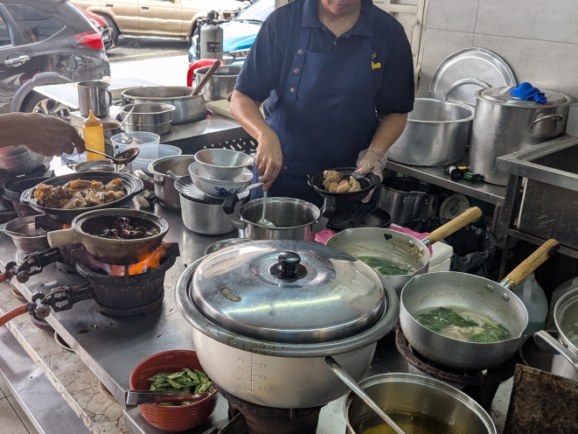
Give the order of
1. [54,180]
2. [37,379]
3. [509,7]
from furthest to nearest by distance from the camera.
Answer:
[509,7] → [37,379] → [54,180]

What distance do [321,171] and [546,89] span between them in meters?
1.85

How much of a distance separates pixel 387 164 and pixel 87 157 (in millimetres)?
1912

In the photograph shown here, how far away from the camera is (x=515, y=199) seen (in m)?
2.99

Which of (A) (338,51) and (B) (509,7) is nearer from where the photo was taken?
(A) (338,51)

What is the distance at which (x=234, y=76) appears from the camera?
4.06m

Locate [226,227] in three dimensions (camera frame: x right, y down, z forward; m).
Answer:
(-0.27, 0.04, 2.32)

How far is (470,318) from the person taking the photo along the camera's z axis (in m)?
1.53

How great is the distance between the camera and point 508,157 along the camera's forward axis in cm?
293

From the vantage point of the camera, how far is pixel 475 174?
336 centimetres

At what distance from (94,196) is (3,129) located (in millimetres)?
524

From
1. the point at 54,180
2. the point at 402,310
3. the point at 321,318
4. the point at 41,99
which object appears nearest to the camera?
the point at 321,318

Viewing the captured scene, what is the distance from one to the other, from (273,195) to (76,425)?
1.41 metres

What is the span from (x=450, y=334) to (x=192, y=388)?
71 centimetres

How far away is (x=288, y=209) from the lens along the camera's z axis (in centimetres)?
211

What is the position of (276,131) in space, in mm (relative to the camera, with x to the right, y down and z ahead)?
(-62, -413, 2618)

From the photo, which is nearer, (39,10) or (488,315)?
(488,315)

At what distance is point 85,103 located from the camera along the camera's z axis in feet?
11.3

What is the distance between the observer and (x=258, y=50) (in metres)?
2.48

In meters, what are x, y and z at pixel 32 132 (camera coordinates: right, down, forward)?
(-0.86, -0.28, 1.76)

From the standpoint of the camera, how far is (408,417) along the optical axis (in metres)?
1.20

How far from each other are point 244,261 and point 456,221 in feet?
2.92

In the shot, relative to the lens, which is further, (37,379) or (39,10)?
(39,10)
